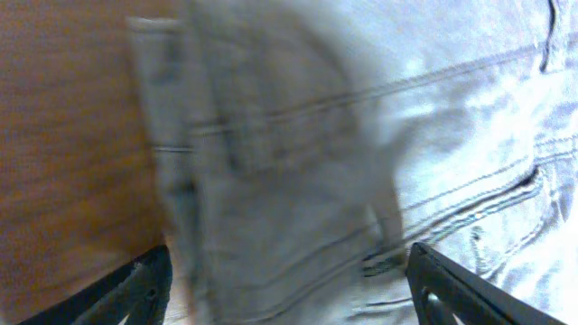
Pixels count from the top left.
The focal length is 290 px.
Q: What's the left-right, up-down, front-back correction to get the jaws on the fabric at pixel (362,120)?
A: Right by 0.030 metres, then up by 0.037 metres, then forward by 0.042 metres.
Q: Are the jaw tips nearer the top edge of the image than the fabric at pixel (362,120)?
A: No.
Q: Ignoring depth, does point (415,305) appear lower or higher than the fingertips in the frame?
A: Lower.
